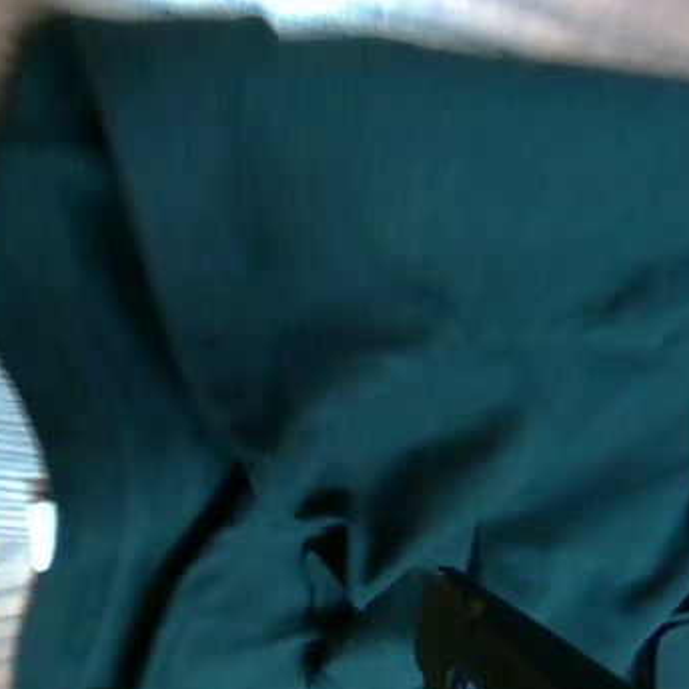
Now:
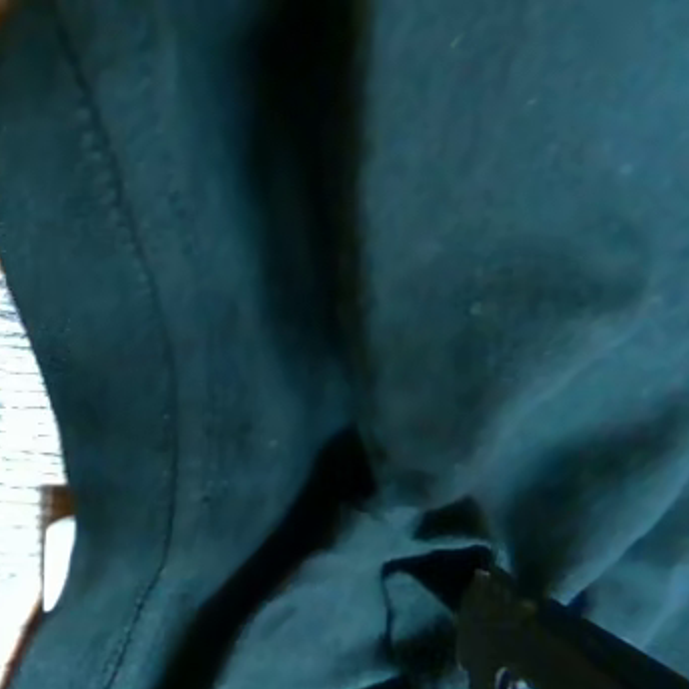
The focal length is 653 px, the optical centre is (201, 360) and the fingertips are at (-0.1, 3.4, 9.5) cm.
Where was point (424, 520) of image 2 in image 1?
[302, 504]
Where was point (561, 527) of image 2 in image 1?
[408, 507]
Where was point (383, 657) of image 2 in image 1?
[308, 623]
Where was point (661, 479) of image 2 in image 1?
[494, 474]
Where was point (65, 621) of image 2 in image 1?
[56, 581]
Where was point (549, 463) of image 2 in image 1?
[402, 459]
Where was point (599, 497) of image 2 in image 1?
[437, 486]
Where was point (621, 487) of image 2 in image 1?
[453, 479]
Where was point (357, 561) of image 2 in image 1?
[257, 536]
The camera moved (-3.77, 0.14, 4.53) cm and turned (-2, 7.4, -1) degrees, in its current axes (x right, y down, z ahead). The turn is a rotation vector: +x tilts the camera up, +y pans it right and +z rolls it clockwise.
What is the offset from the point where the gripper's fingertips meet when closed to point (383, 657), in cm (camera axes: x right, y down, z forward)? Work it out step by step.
Match in image 1: (308, 623)
Lens distortion: small
Without the rotation = (308, 623) rotated by (2, -7.4, 1) degrees = (218, 595)
Parallax in x = 218 - 383 = -165 px
Pixels from centre = 218 - 201 = 17 px
Depth = (focal length × move right - pixels from centre × move ahead) / parallax = (653 × (-3.77) - 17 × 4.53) / (-165) = (-2461.81 - 77.01) / (-165) = -2538.82 / (-165) = 15.4 cm
Right of the camera = (x - centre x) × depth / focal length = (383 - 201) × 15.4 / 653 = 4.3 cm
Down from the camera = (y - centre y) × depth / focal length = (657 - 360) × 15.4 / 653 = 7.0 cm
Offset = (right, down, depth) - fingertips = (4.3, 7.0, 15.4) - (-0.1, 3.4, 9.5) = (4.4, 3.6, 5.9) cm
Between the fingers? no
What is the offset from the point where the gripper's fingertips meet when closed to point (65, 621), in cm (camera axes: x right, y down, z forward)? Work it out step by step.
Match in image 1: (56, 581)
Lens distortion: small
Without the rotation = (56, 581) rotated by (2, -7.4, 1) degrees = (-37, 560)
Parallax in x = -37 - 65 = -102 px
Pixels from centre = -37 - 201 = -238 px
Depth = (focal length × move right - pixels from centre × move ahead) / parallax = (653 × (-3.77) - (-238) × 4.53) / (-102) = (-2461.81 - (-1078.14)) / (-102) = -1383.67 / (-102) = 13.6 cm
Right of the camera = (x - centre x) × depth / focal length = (65 - 201) × 13.6 / 653 = -2.8 cm
Down from the camera = (y - centre y) × depth / focal length = (621 - 360) × 13.6 / 653 = 5.4 cm
Offset = (right, down, depth) - fingertips = (-2.8, 5.4, 13.6) - (-0.1, 3.4, 9.5) = (-2.7, 2.0, 4.1) cm
Between the fingers? no
